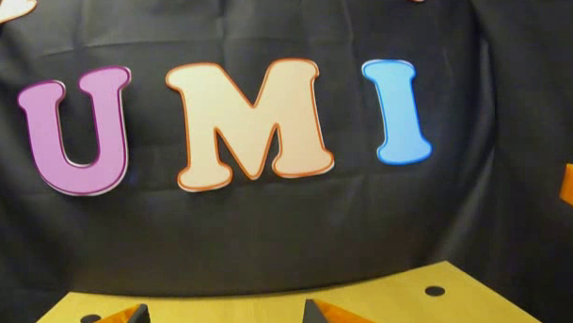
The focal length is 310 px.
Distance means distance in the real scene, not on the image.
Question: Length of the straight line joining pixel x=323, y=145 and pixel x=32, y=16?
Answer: about 81.0 centimeters

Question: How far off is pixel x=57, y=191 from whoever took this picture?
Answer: about 51.8 centimeters

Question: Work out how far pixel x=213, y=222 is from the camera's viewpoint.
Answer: about 60.9 centimeters

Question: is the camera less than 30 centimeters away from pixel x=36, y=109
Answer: no

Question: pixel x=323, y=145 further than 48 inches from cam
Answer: no

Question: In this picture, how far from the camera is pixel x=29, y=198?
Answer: about 50.0 centimeters

